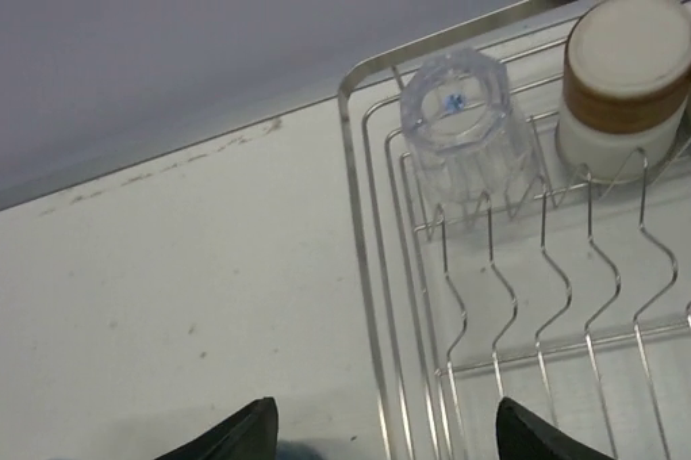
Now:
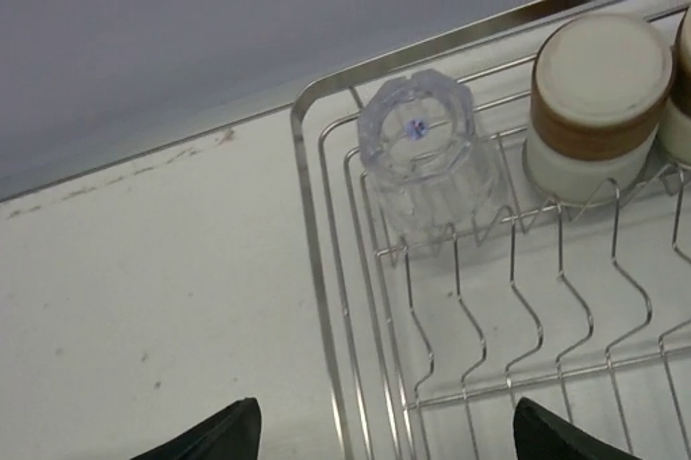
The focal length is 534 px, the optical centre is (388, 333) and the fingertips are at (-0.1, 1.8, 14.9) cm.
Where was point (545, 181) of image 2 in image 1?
[575, 157]
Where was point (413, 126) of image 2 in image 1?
[451, 100]
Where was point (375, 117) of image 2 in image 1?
[416, 93]
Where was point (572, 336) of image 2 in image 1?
[600, 296]
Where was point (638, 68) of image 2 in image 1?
[667, 41]
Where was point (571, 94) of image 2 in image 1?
[601, 67]
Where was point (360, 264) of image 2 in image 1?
[399, 239]
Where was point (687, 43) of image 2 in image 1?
out of view
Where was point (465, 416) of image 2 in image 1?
[496, 382]
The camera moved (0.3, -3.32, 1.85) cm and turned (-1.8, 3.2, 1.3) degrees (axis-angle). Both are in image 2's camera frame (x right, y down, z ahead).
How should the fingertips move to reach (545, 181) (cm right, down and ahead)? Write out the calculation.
In image 1: (575, 157)
Lens distortion: small
With the camera's turn undone = (575, 157) rotated by (1.8, -3.2, -1.3) degrees = (540, 138)
Shift in y = 138 − 181 = -43 px
Pixels from centre = 138 − 333 = -195 px
Depth = (focal length × move down − pixels from centre × move ahead) ÷ shift = (534 × (-3.32) − (-195) × 1.85) ÷ (-43) = (-1772.88 − (-360.75)) ÷ (-43) = -1412.13 ÷ (-43) = 32.8 cm
Right of the camera = (x − centre x) × depth ÷ focal length = (545 − 388) × 32.8 ÷ 534 = 9.6 cm
Down from the camera = (y − centre y) × depth ÷ focal length = (181 − 333) × 32.8 ÷ 534 = -9.3 cm
Offset = (right, down, depth) − fingertips = (9.6, -9.3, 32.8) − (-0.1, 1.8, 14.9) = (9.7, -11.1, 17.9) cm
Would the fingertips close on that exact spot? no
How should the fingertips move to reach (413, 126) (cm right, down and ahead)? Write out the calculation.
In image 1: (451, 100)
Lens distortion: small
With the camera's turn undone = (451, 100) rotated by (1.8, -3.2, -1.3) degrees = (416, 80)
Shift in y = 80 − 126 = -46 px
Pixels from centre = 80 − 333 = -253 px
Depth = (focal length × move down − pixels from centre × move ahead) ÷ shift = (534 × (-3.32) − (-253) × 1.85) ÷ (-46) = (-1772.88 − (-468.05)) ÷ (-46) = -1304.83 ÷ (-46) = 28.4 cm
Right of the camera = (x − centre x) × depth ÷ focal length = (413 − 388) × 28.4 ÷ 534 = 1.3 cm
Down from the camera = (y − centre y) × depth ÷ focal length = (126 − 333) × 28.4 ÷ 534 = -11.0 cm
Offset = (right, down, depth) − fingertips = (1.3, -11.0, 28.4) − (-0.1, 1.8, 14.9) = (1.4, -12.8, 13.5) cm
Would the fingertips close on that exact spot? no
